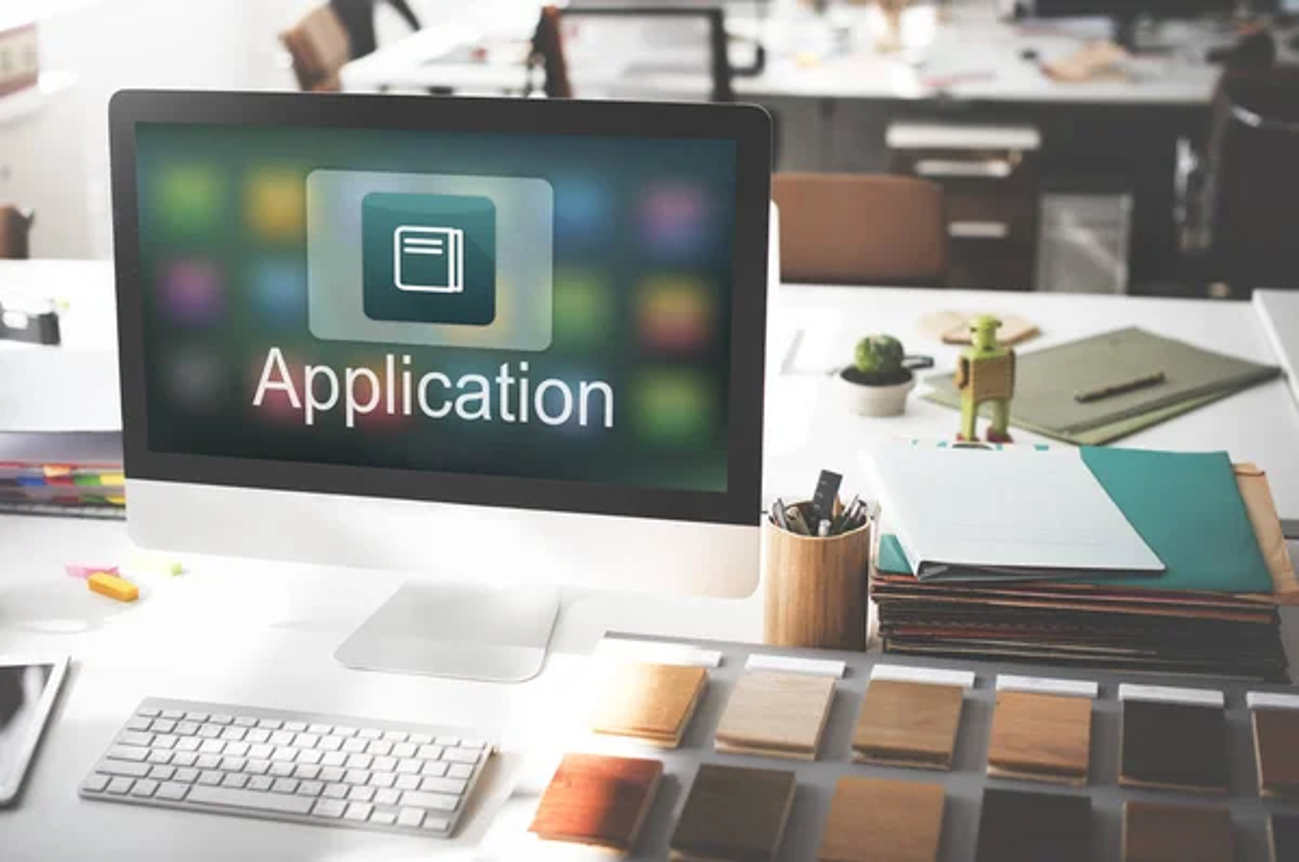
How much distance separates the camera from the monitor stand at (457, 633)? (Unit: m) Round it. Reply in plain English.
Answer: In camera coordinates, the monitor stand at (457, 633) has a depth of 2.2m.
From the camera's point of view, which is nearer: the point at (830, 380) or the white keyboard at (289, 767)? Reply in plain English.
Answer: Comparing the point at (830, 380) and the white keyboard at (289, 767), the smaller distance from the camera belongs to the white keyboard at (289, 767).
What's the z-distance of the computer monitor at (449, 351) from the camera? (Unit: m) Round it. Reply in plain English.
Answer: The computer monitor at (449, 351) sits 2.1m from the camera.
How distant is the monitor stand at (457, 633) from the white keyboard at (289, 767)? (Unit: m) Round it. Reply in plain English.
Answer: The direct distance between the white keyboard at (289, 767) and the monitor stand at (457, 633) works out to 0.3m.
From the camera, how far is the teal folder at (1168, 523)? (Unit: m) Round it. Reply in plain English.
Answer: The camera is separated from the teal folder at (1168, 523) by 2.2m.
I'm wondering how far the teal folder at (1168, 523) is from the computer monitor at (449, 351). (Unit: m) Round it. Reply in plain English.
Answer: A straight line from the computer monitor at (449, 351) to the teal folder at (1168, 523) would be 0.6m long.
Checking: how far is the point at (81, 549) from my camera right now? (Unit: m) Round it. Reply in plain English.
Answer: In this image, the depth of the point at (81, 549) is roughly 2.4m.
What depth would a depth sensor at the camera report for the point at (525, 611)? (Unit: m) Round it. Reply in plain English.
Answer: As far as I can tell, the point at (525, 611) is 2.3m from the camera.
